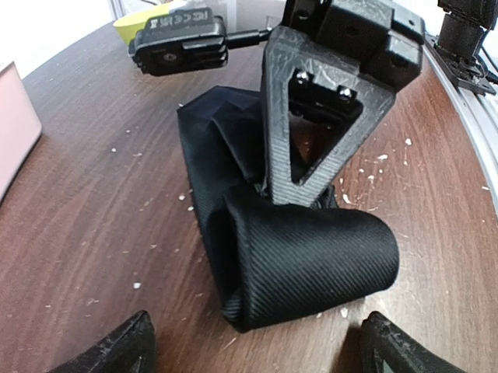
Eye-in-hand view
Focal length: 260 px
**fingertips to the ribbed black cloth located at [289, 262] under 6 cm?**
yes

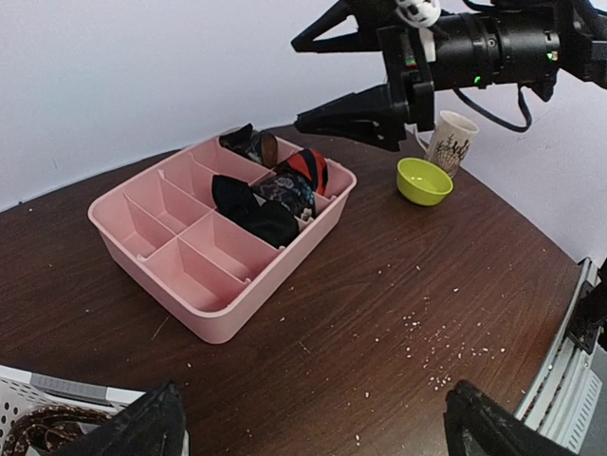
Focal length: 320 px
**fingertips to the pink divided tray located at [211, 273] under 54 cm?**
yes

